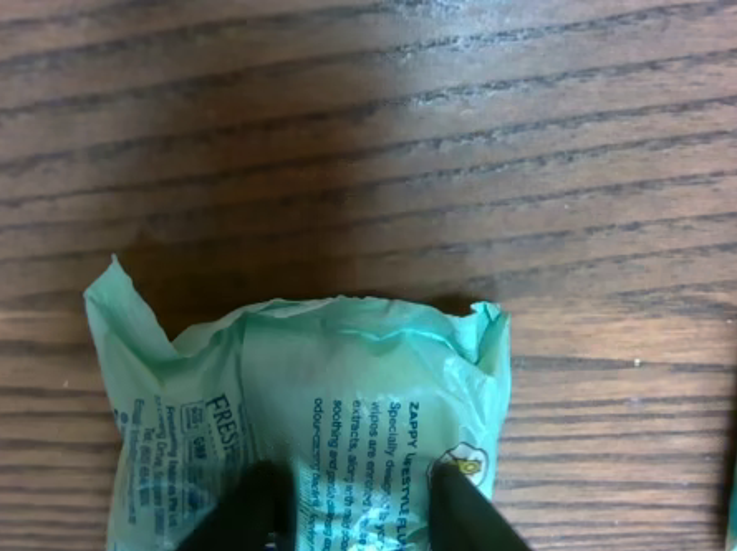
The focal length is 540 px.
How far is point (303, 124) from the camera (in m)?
0.090
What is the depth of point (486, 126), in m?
0.092
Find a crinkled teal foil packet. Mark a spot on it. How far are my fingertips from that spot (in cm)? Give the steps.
Where the fingertips would meet: pixel (349, 489), depth ≈ 9.5 cm
Crinkled teal foil packet: pixel (350, 388), depth ≈ 8.8 cm
Ahead = object depth − fingertip depth = 8.8 − 9.5 = -0.7 cm
Right of the fingertips ≈ 0.0 cm
Down from the fingertips ≈ -1.9 cm
Distance = √(ahead² + right² + down²) = √((-0.7)² + 0.0² + (-1.9)²) = 2.0 cm
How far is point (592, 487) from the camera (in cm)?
11.9
